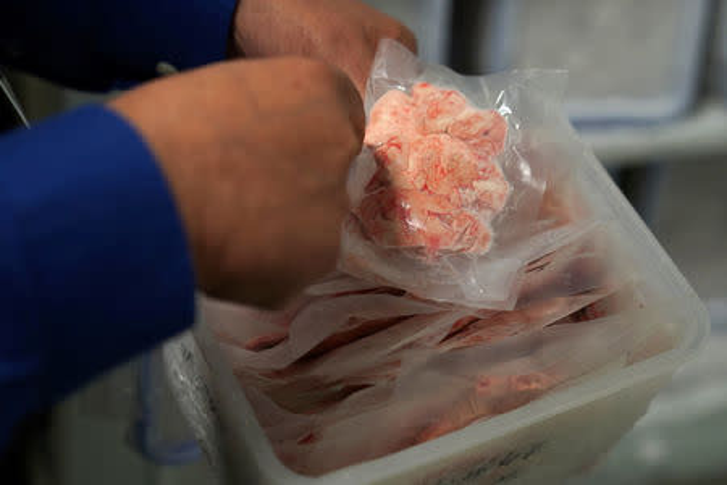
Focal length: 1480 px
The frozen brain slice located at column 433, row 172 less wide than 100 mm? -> yes
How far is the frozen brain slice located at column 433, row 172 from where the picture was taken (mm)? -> 714
